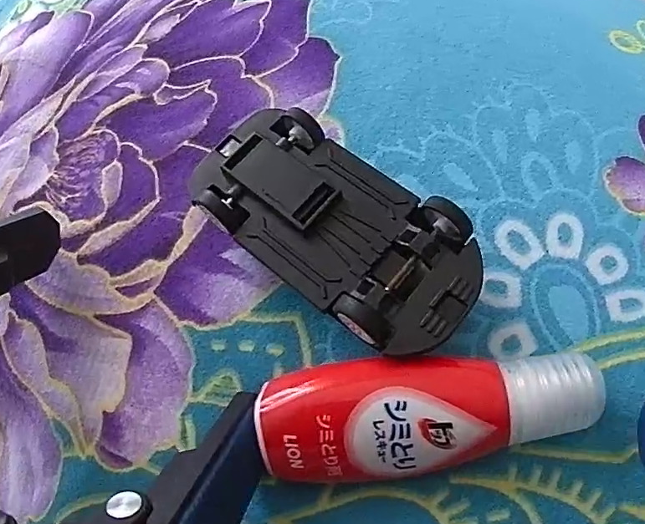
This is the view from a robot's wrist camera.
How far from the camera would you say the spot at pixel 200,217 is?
Roughly 14.4 centimeters.
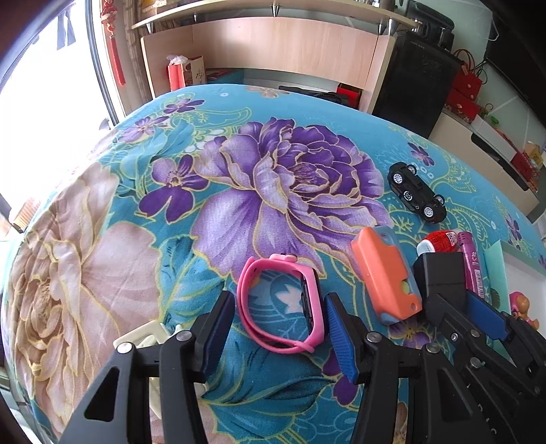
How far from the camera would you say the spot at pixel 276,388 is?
Roughly 10.1 centimeters.
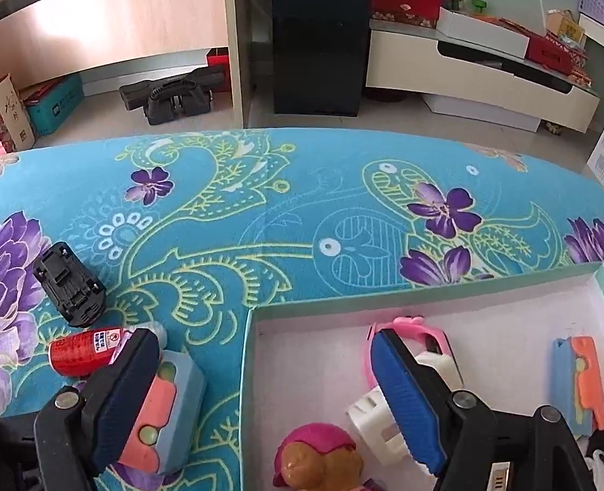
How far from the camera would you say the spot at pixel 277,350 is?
Roughly 18.1 centimeters.
